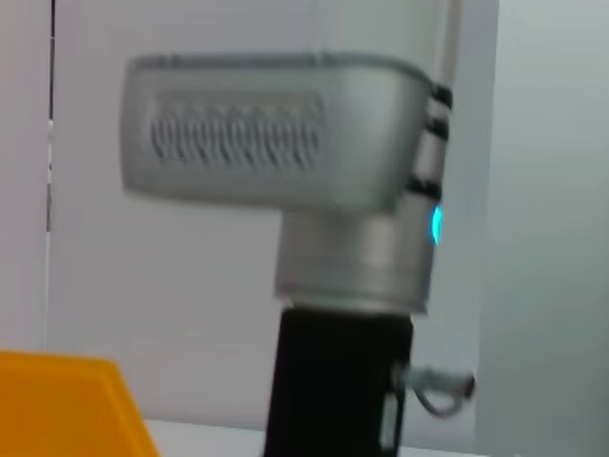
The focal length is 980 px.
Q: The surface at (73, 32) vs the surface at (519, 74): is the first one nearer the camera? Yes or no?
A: Yes.
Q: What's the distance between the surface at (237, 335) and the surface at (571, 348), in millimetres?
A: 1813
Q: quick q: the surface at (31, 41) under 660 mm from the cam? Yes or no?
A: No.
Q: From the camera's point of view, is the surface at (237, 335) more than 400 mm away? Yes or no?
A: Yes.
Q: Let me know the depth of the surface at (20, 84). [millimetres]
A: 858
